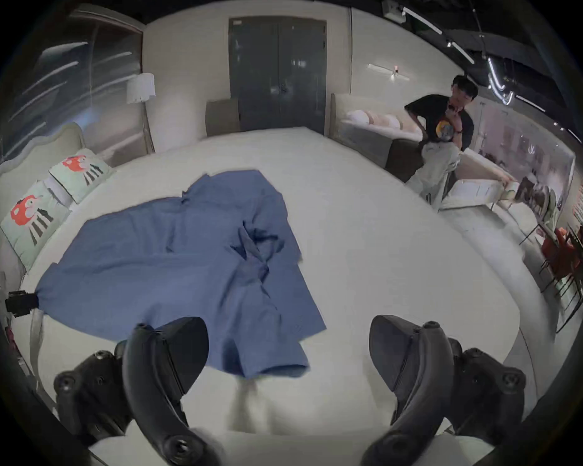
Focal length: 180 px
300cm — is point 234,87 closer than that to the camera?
Yes.
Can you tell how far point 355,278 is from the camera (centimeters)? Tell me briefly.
Relative to the camera, point 355,278 sits at a depth of 20.3cm.
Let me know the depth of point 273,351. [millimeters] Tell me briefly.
The z-distance from the camera to point 273,351 is 138mm.
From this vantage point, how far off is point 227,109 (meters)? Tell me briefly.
Point 227,109 appears at a camera distance of 1.488m.
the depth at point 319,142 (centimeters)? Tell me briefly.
Along the camera's viewing axis, point 319,142 is 77.3cm out.
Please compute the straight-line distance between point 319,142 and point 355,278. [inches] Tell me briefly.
Point 319,142 and point 355,278 are 29.6in apart.
